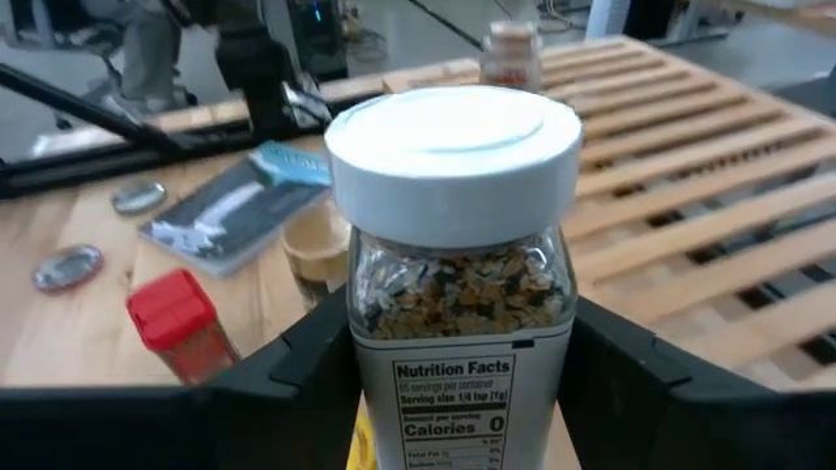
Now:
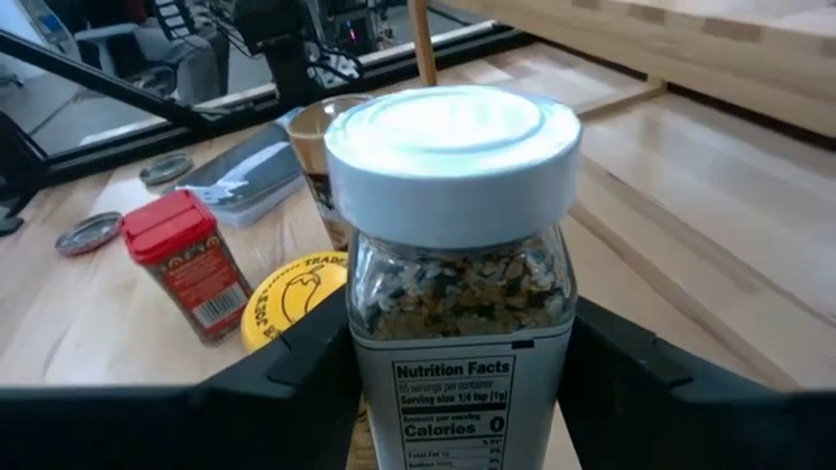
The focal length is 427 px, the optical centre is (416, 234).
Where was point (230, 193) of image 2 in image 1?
[209, 242]
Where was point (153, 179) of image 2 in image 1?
[126, 209]
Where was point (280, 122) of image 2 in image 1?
[254, 158]
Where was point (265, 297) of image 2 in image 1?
hidden
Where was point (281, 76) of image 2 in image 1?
[256, 110]
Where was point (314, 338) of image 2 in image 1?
on the gripper
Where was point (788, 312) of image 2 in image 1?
hidden
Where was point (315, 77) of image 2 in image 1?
[289, 115]
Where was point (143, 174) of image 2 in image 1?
[113, 200]
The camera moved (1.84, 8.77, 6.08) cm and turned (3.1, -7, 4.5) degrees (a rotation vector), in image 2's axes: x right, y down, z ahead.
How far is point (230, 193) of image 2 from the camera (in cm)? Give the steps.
Match in image 1: (209, 242)
Lens distortion: small
Without the rotation = (209, 242) rotated by (-3.1, 7, -4.5) degrees = (272, 278)
Parallax in y = 278 − 193 = 85 px
Pixels from centre = 278 − 234 = 44 px
Depth = (focal length × move down − pixels from centre × move ahead) ÷ parallax = (427 × 8.77 − 44 × 6.08) ÷ 85 = (3744.79 − 267.52) ÷ 85 = 3477.27 ÷ 85 = 40.9 cm
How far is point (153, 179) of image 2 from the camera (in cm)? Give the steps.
Match in image 1: (126, 209)
Lens distortion: small
Without the rotation = (126, 209) rotated by (-3.1, 7, -4.5) degrees = (197, 252)
Parallax in y = 252 − 179 = 73 px
Pixels from centre = 252 − 234 = 18 px
Depth = (focal length × move down − pixels from centre × move ahead) ÷ parallax = (427 × 8.77 − 18 × 6.08) ÷ 73 = (3744.79 − 109.44) ÷ 73 = 3635.35 ÷ 73 = 49.8 cm
